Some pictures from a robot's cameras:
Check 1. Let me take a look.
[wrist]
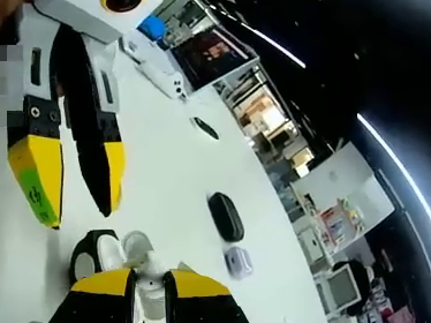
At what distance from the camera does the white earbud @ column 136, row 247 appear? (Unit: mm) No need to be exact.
Approx. 147 millimetres.
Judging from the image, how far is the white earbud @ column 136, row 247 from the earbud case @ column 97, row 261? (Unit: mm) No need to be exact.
Approx. 31 millimetres.
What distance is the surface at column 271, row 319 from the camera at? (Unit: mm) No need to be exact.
Approx. 362 millimetres.
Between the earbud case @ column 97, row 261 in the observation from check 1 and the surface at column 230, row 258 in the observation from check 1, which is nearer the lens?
The earbud case @ column 97, row 261 in the observation from check 1.
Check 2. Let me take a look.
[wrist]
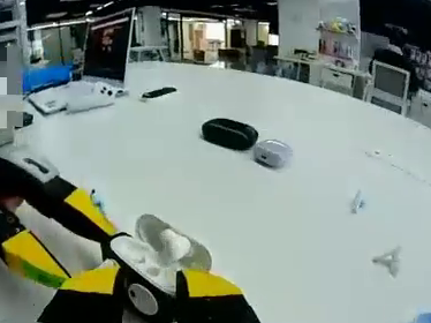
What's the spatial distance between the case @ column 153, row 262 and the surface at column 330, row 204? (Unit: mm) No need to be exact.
Approx. 211 millimetres.
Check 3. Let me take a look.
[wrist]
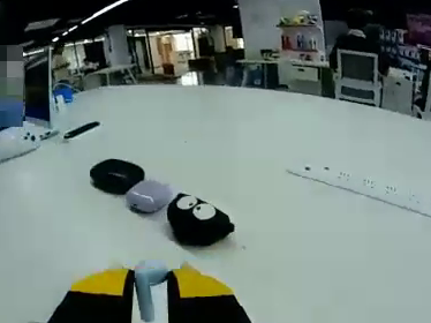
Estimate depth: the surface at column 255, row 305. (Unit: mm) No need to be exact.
Approx. 170 millimetres.
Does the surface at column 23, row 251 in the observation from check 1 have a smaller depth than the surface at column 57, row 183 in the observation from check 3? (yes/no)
Yes.
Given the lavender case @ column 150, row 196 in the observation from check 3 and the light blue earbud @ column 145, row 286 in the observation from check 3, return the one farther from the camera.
The lavender case.
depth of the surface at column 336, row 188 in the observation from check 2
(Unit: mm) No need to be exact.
Approx. 288 millimetres.
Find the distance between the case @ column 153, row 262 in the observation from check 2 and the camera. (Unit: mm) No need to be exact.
Approx. 132 millimetres.
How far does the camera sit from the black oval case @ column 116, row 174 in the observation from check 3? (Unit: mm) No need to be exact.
Approx. 317 millimetres.
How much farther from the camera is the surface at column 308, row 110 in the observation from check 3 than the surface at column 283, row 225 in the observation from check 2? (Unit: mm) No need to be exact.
432 millimetres.
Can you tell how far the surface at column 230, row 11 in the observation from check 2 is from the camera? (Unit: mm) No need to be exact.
Approx. 5061 millimetres.
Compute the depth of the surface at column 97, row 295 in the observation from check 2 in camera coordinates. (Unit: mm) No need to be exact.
Approx. 70 millimetres.
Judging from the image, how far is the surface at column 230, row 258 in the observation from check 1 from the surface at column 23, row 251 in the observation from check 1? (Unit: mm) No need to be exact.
Approx. 283 millimetres.
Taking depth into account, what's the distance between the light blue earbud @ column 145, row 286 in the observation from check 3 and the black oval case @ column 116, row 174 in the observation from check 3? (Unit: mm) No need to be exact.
Approx. 241 millimetres.
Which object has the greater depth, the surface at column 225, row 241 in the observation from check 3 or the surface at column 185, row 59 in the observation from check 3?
The surface at column 185, row 59 in the observation from check 3.
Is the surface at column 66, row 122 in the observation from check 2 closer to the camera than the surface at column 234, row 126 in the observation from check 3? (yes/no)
Yes.
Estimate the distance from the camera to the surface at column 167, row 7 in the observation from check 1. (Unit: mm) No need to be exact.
Approx. 5045 millimetres.
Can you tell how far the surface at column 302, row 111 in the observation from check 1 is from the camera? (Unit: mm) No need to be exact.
Approx. 5525 millimetres.
